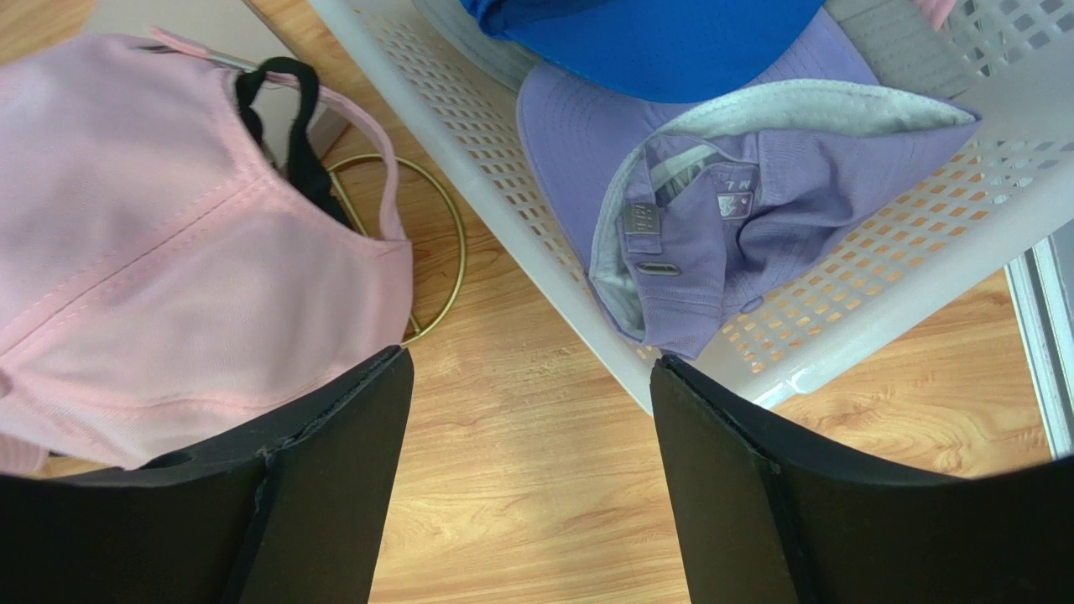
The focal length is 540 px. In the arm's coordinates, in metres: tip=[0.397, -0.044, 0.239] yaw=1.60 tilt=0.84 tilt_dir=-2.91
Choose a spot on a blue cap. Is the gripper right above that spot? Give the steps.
Blue cap: at (643, 38)
Going straight down, the gripper lands at: (584, 320)
Error right in the image ≈ 0.026 m
Error up in the image ≈ 0.143 m
Image right, in the arm's axes = (cos(yaw), sin(yaw)) = (cos(1.60), sin(1.60)) = (-0.029, 1.000)
Image up, in the arm's axes = (-sin(yaw), cos(yaw)) = (-1.000, -0.029)
Move = error right * image right + error up * image up = 0.026 * (-0.029, 1.000) + 0.143 * (-1.000, -0.029) = (-0.144, 0.022) m
New position = tip + move = (0.397, -0.044) + (-0.144, 0.022) = (0.253, -0.022) m
Length of the move = sqrt((-0.144)^2 + 0.022^2) = 0.146 m
Lined up (within 0.02 m)? 0.146 >= 0.02, so no
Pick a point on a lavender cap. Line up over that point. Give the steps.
Lavender cap: at (707, 190)
Going straight down, the gripper lands at: (584, 320)
Error right in the image ≈ 0.061 m
Error up in the image ≈ 0.068 m
Image right, in the arm's axes = (cos(yaw), sin(yaw)) = (cos(1.60), sin(1.60)) = (-0.029, 1.000)
Image up, in the arm's axes = (-sin(yaw), cos(yaw)) = (-1.000, -0.029)
Move = error right * image right + error up * image up = 0.061 * (-0.029, 1.000) + 0.068 * (-1.000, -0.029) = (-0.070, 0.059) m
New position = tip + move = (0.397, -0.044) + (-0.070, 0.059) = (0.327, 0.015) m
Length of the move = sqrt((-0.070)^2 + 0.059^2) = 0.092 m
Lined up before the move (within 0.02 m)? 0.092 >= 0.02, so no
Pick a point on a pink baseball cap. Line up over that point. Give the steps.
Pink baseball cap: at (165, 278)
Going straight down, the gripper lands at: (584, 320)
Error right in the image ≈ -0.119 m
Error up in the image ≈ 0.023 m
Image right, in the arm's axes = (cos(yaw), sin(yaw)) = (cos(1.60), sin(1.60)) = (-0.029, 1.000)
Image up, in the arm's axes = (-sin(yaw), cos(yaw)) = (-1.000, -0.029)
Move = error right * image right + error up * image up = -0.119 * (-0.029, 1.000) + 0.023 * (-1.000, -0.029) = (-0.020, -0.120) m
New position = tip + move = (0.397, -0.044) + (-0.020, -0.120) = (0.377, -0.164) m
Length of the move = sqrt((-0.020)^2 + (-0.120)^2) = 0.122 m
Lined up before the move (within 0.02 m)? 0.122 >= 0.02, so no
